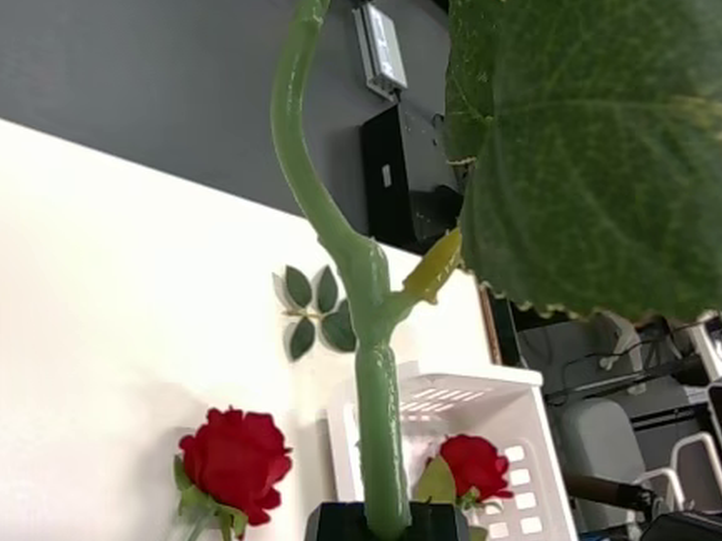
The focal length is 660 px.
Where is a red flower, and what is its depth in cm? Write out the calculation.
Location: (232, 456)
Opposite edges: (200, 428), (276, 481)
Span in pixels = sqrt((276 - 200)^2 + (481 - 428)^2) = 93 px
Physical span: about 6.8 cm
Distance from the camera = focal length * physical span / span in pixels = 660 * 6.8 / 93 = 48.3 cm
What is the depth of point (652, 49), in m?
0.074
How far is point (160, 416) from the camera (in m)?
0.480
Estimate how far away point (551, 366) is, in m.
3.079
